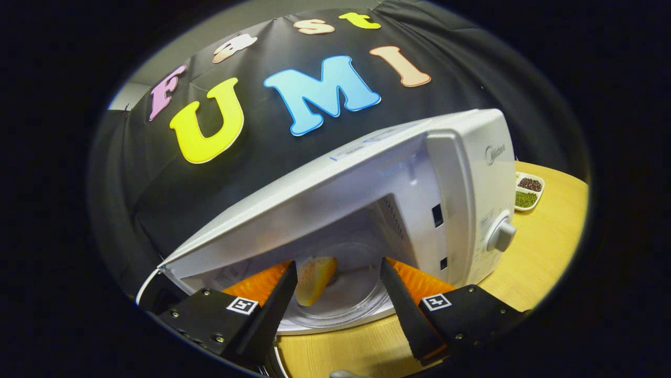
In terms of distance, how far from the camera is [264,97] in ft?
1.451

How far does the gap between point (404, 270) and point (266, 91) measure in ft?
2.096

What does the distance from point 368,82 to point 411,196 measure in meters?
0.577

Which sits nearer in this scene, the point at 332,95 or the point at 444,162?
the point at 444,162

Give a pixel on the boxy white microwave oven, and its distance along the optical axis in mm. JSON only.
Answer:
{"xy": [461, 173], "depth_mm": 81}

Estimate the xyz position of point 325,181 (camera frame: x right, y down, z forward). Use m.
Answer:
(-0.006, -0.007, 0.086)

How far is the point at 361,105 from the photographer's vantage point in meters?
0.483

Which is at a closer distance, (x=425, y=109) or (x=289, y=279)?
(x=289, y=279)

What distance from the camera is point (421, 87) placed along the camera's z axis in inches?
18.48

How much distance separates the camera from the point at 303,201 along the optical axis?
0.288 ft

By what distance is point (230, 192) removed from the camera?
1.607 ft

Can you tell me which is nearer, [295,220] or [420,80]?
[295,220]

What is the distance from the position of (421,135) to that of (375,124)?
1.530ft

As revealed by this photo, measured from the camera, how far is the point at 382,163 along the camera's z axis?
0.090 metres

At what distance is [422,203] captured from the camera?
108mm

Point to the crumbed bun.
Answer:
[314, 278]

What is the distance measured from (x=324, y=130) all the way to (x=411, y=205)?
45.9 cm

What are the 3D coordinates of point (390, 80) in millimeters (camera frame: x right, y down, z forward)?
(200, -474, 464)

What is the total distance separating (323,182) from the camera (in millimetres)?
86
